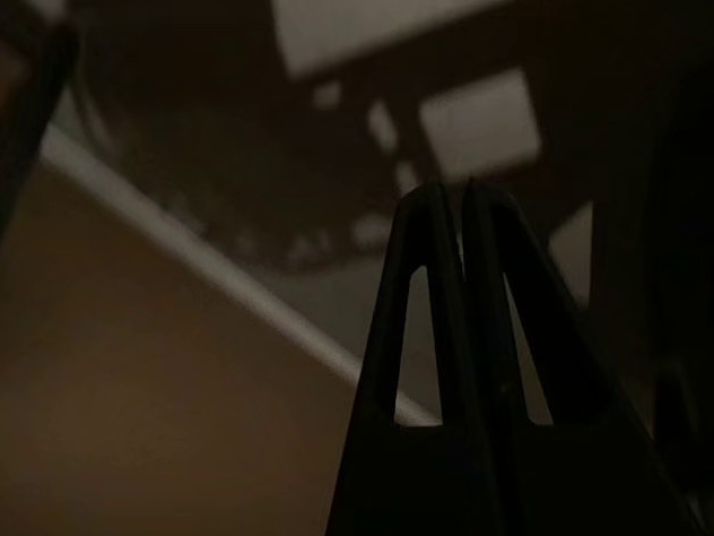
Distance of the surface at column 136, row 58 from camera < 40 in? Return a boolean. true
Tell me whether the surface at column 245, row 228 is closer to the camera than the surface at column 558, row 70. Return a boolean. false
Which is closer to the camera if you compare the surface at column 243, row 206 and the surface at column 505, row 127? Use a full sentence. Measured from the camera, the closer of the surface at column 243, row 206 and the surface at column 505, row 127 is the surface at column 505, row 127.
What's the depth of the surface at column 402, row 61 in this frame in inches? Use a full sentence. Measured from the camera, the surface at column 402, row 61 is 15.5 in away.
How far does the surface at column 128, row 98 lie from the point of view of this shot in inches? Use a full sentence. Looking through the camera, the surface at column 128, row 98 is about 17.1 in away.
